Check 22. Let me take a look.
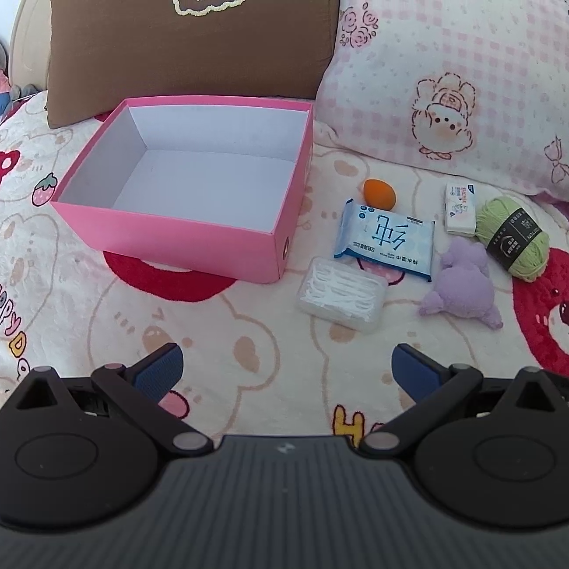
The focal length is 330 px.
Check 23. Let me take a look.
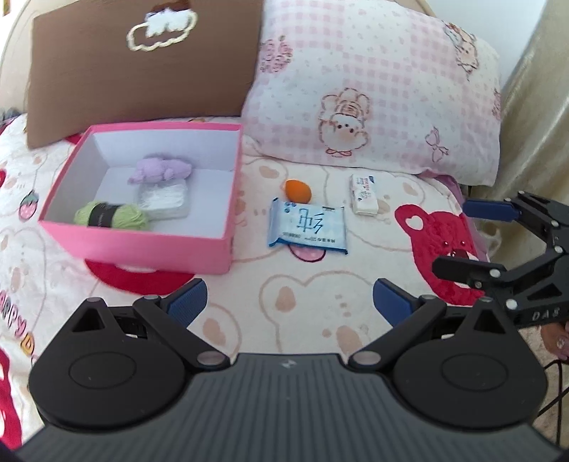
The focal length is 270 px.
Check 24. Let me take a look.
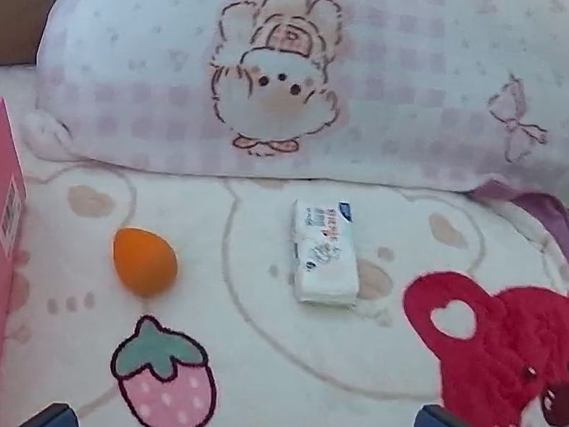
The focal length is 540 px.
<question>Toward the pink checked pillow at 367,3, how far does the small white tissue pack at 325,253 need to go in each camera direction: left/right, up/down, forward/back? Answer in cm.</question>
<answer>3.8 right / 19.7 up / 1.1 back</answer>
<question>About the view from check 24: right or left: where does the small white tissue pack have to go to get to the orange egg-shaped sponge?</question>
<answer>left</answer>
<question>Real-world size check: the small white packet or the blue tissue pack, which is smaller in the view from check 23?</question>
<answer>small white packet</answer>
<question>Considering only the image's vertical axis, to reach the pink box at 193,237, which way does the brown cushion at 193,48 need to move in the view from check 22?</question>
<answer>down</answer>
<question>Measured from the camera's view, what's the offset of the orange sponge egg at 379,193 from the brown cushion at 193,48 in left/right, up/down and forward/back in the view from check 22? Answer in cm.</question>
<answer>27.7 right / 27.9 down / 5.0 back</answer>
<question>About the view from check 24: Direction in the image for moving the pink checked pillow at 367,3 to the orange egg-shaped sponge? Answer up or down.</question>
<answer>down</answer>
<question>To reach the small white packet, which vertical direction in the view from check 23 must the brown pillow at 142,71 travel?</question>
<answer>down</answer>
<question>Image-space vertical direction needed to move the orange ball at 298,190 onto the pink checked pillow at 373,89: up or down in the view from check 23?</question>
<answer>up</answer>
